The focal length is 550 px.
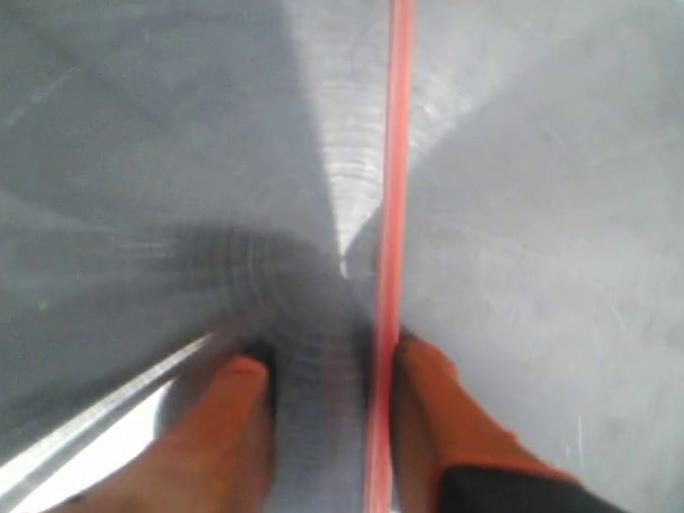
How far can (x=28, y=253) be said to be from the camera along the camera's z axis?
0.117m

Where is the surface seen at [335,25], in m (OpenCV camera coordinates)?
(-0.001, -0.054, 0.128)

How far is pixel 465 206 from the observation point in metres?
0.134

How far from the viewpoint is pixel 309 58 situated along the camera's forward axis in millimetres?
127

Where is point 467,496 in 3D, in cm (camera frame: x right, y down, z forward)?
(1.5, 2.8, 6.6)

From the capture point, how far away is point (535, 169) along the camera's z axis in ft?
0.450

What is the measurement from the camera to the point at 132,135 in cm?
12.0

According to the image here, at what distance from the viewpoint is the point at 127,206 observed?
0.120 m

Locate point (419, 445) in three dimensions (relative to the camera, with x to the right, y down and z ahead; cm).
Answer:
(1.3, 3.1, 9.2)

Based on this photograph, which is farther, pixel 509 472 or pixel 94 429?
pixel 94 429

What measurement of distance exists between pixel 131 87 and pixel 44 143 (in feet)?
0.071

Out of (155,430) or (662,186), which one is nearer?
(155,430)

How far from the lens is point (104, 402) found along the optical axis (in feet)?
0.388

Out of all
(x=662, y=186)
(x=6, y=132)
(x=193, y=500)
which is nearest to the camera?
(x=193, y=500)

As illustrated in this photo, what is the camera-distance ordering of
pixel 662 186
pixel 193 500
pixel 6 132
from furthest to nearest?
pixel 662 186
pixel 6 132
pixel 193 500

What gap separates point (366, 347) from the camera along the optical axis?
0.414ft

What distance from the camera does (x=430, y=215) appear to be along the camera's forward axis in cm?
13.2

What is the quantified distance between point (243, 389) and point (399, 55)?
85mm

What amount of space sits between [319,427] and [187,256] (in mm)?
48

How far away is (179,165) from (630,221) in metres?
0.112

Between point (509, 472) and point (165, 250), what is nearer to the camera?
point (509, 472)

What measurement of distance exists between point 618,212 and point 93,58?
0.426ft

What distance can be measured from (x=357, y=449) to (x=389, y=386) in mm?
17
